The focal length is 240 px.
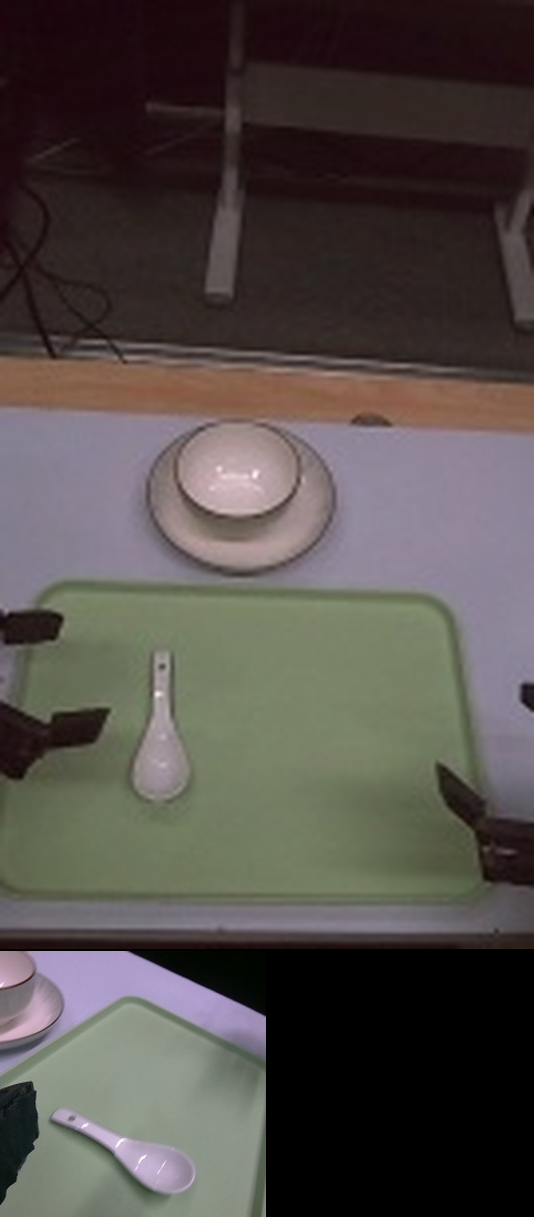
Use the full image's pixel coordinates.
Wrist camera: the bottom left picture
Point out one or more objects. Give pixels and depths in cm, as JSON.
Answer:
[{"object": "tray", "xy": [162, 1074], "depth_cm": 30.4}, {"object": "spoon", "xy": [134, 1153], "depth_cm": 20.9}]

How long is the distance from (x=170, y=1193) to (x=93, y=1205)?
6.0cm

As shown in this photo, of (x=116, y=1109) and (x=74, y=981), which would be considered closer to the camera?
(x=116, y=1109)

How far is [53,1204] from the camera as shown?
0.176 meters

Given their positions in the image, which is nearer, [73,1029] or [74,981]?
[73,1029]

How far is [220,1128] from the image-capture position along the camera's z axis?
268 mm

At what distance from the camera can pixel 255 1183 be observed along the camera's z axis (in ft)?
0.755

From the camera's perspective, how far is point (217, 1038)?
14.99 inches

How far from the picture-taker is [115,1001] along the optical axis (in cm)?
37.4

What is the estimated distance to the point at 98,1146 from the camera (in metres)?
0.217

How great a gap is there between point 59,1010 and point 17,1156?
25.6 cm

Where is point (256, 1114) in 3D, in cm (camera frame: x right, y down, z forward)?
(15.3, 3.8, 29.9)

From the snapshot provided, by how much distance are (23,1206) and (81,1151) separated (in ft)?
0.194

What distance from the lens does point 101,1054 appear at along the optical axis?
301mm

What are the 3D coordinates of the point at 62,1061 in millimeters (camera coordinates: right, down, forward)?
(-81, -26, 276)

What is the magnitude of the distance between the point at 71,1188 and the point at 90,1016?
22.4 centimetres

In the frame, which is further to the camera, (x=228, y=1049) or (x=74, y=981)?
(x=74, y=981)

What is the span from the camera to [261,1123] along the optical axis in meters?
0.290
